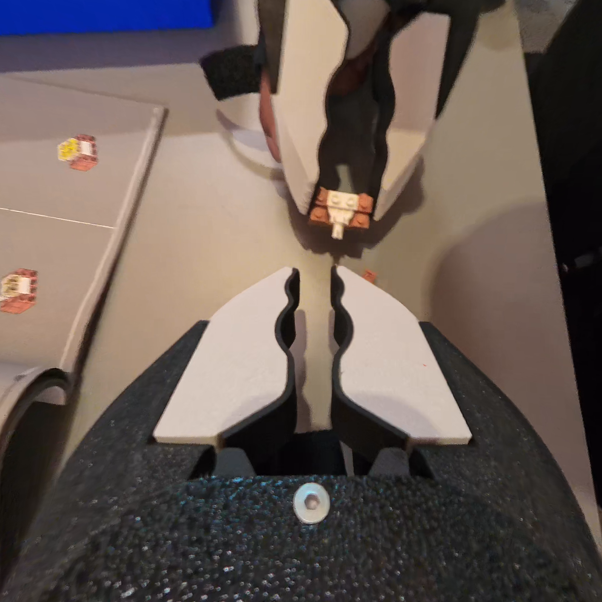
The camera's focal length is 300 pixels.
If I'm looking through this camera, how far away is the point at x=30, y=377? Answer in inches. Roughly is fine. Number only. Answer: 6
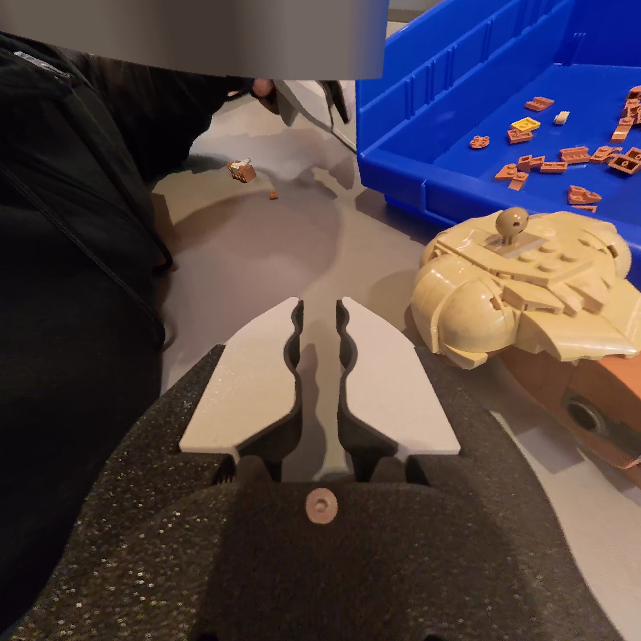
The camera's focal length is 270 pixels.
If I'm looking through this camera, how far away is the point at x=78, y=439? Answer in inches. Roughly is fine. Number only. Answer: 6
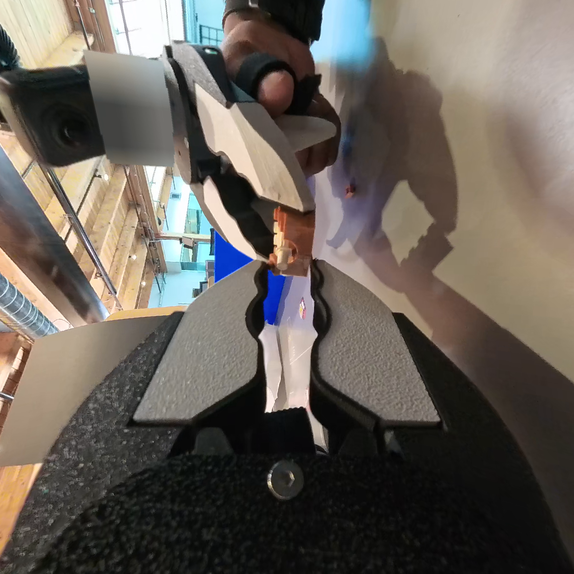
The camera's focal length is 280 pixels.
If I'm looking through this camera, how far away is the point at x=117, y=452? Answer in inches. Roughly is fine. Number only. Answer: 2
